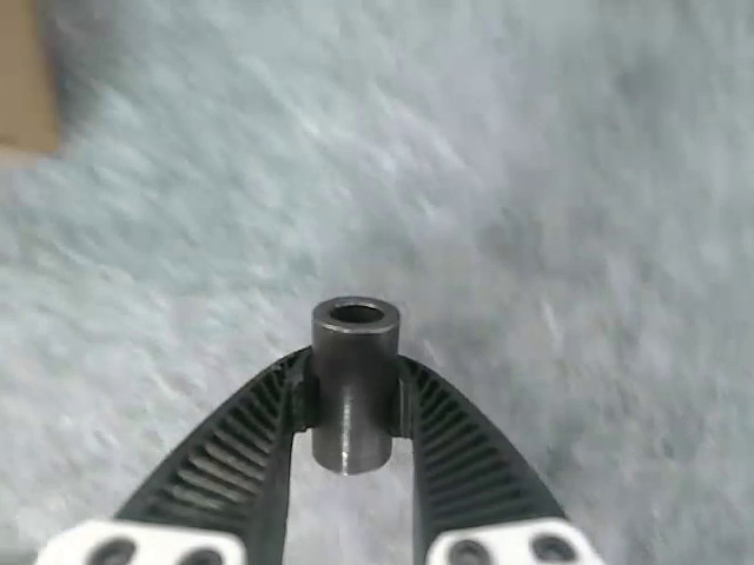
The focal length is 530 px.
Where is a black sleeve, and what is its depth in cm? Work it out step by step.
Position in the image: (352, 394)
Edge pixels: (355, 297), (357, 473)
Apparent size = √((357 − 355)² + (473 − 297)²) = 176 px
Actual size ≈ 3.9 cm
Depth = focal length × actual size ÷ apparent size = 530 × 3.9 ÷ 176 = 11.7 cm
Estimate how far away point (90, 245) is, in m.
0.181
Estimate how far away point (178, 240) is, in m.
0.180
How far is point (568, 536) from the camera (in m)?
0.074
